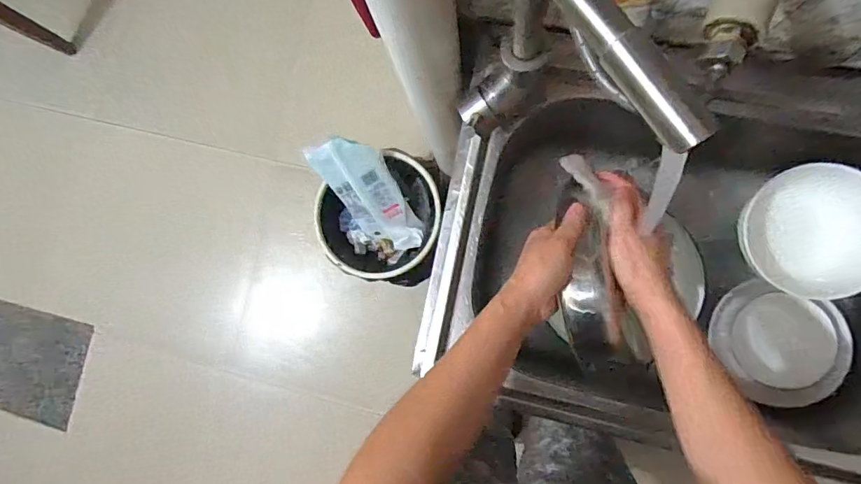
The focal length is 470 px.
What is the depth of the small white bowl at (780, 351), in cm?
58.0
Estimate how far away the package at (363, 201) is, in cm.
98.0
